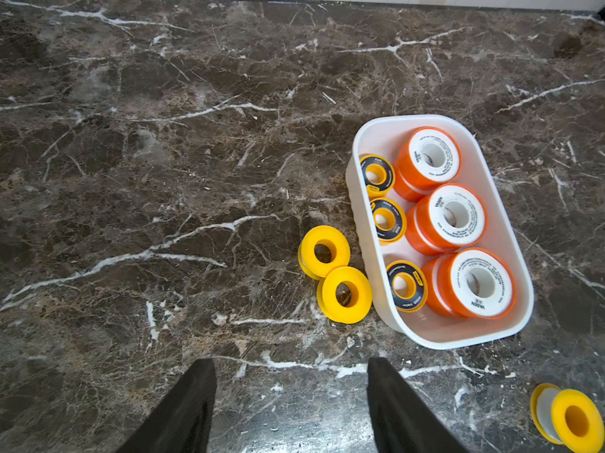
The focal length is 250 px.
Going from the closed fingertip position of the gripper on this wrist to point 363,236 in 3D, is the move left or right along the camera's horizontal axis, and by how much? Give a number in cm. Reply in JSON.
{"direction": "right", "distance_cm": 7.5}

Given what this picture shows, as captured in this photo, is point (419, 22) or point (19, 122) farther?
point (419, 22)

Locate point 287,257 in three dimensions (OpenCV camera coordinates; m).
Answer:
(-0.020, 0.036, 0.312)

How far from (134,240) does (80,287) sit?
2.71 inches

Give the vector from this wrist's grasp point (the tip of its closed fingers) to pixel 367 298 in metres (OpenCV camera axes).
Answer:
(0.077, 0.025, 0.193)

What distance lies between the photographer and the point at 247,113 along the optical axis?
1.185 ft

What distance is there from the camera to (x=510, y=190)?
1.306 feet

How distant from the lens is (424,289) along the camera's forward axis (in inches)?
12.18

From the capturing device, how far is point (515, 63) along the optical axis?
48.5cm

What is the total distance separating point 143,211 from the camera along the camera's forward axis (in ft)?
0.979

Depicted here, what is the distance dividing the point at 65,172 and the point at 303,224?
0.298 m

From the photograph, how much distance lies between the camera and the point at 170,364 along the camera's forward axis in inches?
10.22

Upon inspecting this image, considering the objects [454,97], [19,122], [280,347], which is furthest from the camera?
[454,97]

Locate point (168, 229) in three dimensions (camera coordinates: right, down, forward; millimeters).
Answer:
(-162, 4, 297)

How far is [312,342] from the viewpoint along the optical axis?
0.290 metres

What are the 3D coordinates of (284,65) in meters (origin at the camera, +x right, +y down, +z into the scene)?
(-0.029, -0.236, 0.397)

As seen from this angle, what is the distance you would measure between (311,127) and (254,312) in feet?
0.828

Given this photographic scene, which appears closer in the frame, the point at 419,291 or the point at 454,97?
the point at 419,291

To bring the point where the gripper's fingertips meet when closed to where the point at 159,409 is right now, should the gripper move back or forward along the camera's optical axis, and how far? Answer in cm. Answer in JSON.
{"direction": "back", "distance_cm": 2.7}

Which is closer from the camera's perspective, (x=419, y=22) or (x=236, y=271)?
(x=236, y=271)

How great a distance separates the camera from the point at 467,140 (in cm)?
33.0

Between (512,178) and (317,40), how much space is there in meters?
0.368

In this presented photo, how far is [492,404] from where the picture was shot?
1.001 feet

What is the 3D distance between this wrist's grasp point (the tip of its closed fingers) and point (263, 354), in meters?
0.203

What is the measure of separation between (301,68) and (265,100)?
0.275 feet

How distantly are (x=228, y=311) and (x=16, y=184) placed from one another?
28.8 centimetres

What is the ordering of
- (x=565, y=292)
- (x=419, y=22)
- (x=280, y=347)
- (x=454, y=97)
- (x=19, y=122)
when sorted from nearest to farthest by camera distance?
(x=280, y=347), (x=19, y=122), (x=565, y=292), (x=454, y=97), (x=419, y=22)
